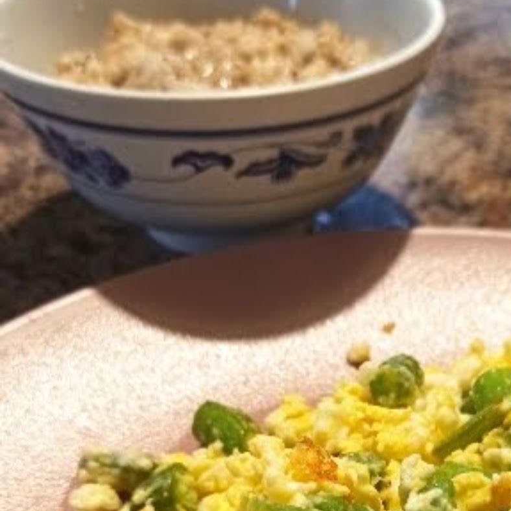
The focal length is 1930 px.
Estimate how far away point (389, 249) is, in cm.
48.7
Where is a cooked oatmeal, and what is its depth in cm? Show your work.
Location: (214, 54)
Opposite edges: (57, 63), (367, 47)
Size in pixels = √((367 - 57)² + (63 - 47)²) = 310 px
True size ≈ 8.3 cm
Depth = focal length · true size / size in pixels = 1930 · 8.3 / 310 = 51.7 cm
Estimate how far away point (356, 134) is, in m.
0.48
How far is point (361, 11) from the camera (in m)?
0.54
